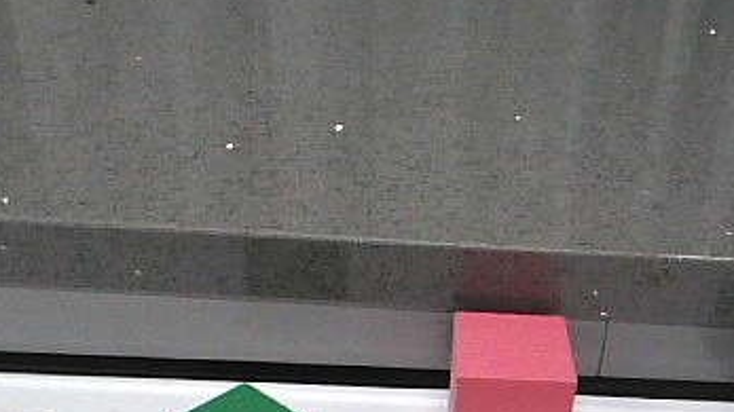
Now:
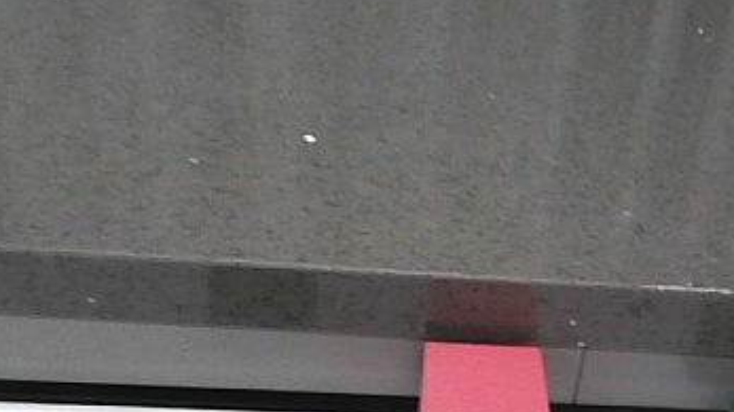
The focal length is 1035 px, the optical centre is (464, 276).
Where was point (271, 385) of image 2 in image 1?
[307, 358]
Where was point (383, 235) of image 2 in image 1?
[414, 211]
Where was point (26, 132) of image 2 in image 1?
[71, 122]
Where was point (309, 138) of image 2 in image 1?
[338, 127]
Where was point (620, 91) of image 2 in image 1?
[636, 86]
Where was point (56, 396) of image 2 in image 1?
[101, 369]
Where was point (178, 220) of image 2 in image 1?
[219, 198]
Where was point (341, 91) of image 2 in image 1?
[368, 86]
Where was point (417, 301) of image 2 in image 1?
[448, 271]
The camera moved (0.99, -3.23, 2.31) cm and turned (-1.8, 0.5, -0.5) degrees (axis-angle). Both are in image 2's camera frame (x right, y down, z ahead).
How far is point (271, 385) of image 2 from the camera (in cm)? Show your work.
Match in image 1: (307, 358)
Lens distortion: small
Corrected for the turn = (307, 358) rotated by (1.8, -0.5, 0.5) degrees = (297, 324)
Parallax in y = 324 - 385 = -61 px
Pixels from centre = 324 - 276 = 48 px
Depth = (focal length * move down - pixels from centre * move ahead) / parallax = (1035 * (-3.23) - 48 * 2.31) / (-61) = (-3343.05 - 110.88) / (-61) = -3453.93 / (-61) = 56.6 cm
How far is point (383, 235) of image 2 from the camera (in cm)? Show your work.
Match in image 1: (414, 211)
Lens distortion: small
Corrected for the turn = (414, 211) rotated by (1.8, -0.5, 0.5) degrees = (406, 178)
Parallax in y = 178 - 235 = -57 px
Pixels from centre = 178 - 276 = -98 px
Depth = (focal length * move down - pixels from centre * move ahead) / parallax = (1035 * (-3.23) - (-98) * 2.31) / (-57) = (-3343.05 - (-226.38)) / (-57) = -3116.67 / (-57) = 54.7 cm
